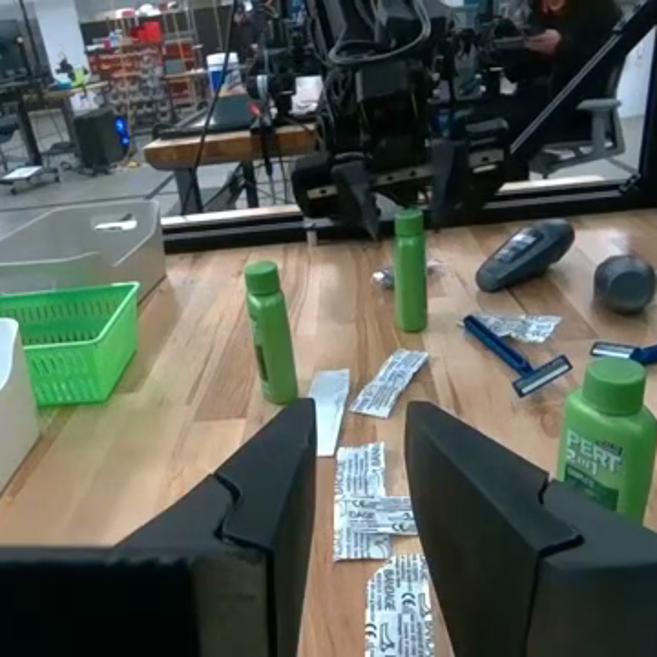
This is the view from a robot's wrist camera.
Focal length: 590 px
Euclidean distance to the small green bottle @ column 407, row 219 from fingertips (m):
0.36
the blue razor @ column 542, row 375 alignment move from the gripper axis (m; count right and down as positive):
+0.14, +0.10
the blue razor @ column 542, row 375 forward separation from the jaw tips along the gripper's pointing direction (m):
0.26
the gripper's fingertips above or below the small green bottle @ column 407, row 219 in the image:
below
